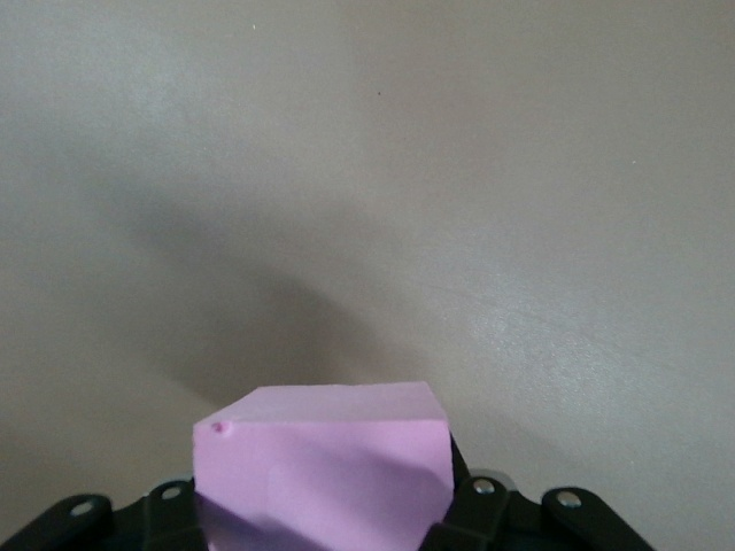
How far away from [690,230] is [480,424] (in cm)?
15.8

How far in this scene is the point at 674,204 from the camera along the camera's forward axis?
0.243m

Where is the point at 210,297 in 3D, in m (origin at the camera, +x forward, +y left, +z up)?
(0.254, 0.091, -0.012)

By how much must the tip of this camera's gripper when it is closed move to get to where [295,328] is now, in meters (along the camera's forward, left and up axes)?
(0.088, 0.031, 0.031)

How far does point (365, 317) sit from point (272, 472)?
148mm

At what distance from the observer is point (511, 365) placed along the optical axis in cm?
24.7

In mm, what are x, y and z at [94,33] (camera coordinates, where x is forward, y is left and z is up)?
(255, 159, 141)

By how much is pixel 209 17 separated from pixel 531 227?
0.218m

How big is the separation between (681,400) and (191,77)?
0.330 m

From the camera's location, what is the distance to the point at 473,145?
0.809ft

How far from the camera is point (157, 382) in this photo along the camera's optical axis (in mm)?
255

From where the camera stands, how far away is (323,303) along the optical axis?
251mm

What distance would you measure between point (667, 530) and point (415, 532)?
22.4cm

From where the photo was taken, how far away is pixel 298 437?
105 millimetres

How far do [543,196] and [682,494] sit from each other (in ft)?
0.599

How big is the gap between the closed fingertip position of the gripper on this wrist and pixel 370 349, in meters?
0.089

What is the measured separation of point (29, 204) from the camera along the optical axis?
0.257m

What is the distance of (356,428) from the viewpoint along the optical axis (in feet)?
0.347

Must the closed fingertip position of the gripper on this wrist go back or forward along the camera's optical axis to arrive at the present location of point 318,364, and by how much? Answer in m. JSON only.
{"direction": "forward", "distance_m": 0.088}

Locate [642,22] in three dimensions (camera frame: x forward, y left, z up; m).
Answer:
(0.242, -0.150, 0.140)

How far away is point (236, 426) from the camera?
106 mm

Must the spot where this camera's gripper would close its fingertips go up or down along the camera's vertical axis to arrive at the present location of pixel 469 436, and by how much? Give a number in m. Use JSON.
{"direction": "down", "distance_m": 0.030}
